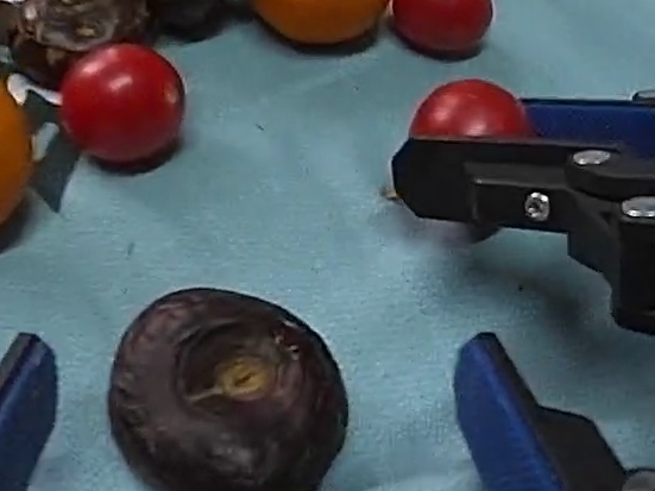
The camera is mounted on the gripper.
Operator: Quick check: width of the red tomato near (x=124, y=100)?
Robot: I'd put it at 1.2 inches.
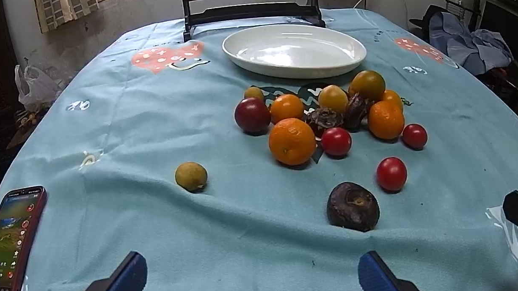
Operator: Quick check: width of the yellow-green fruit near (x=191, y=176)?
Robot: I'd put it at 1.1 inches.
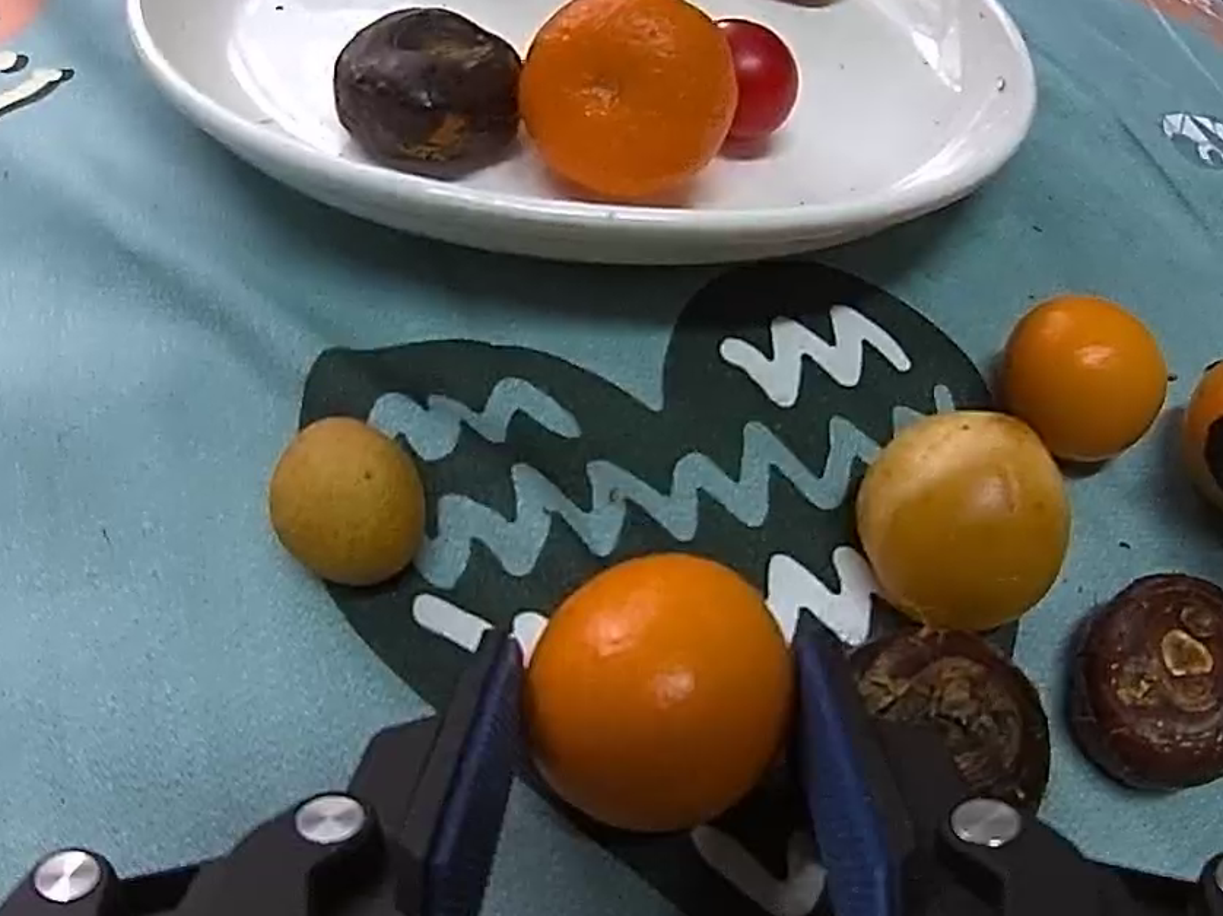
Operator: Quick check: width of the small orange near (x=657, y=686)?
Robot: I'd put it at 1.4 inches.
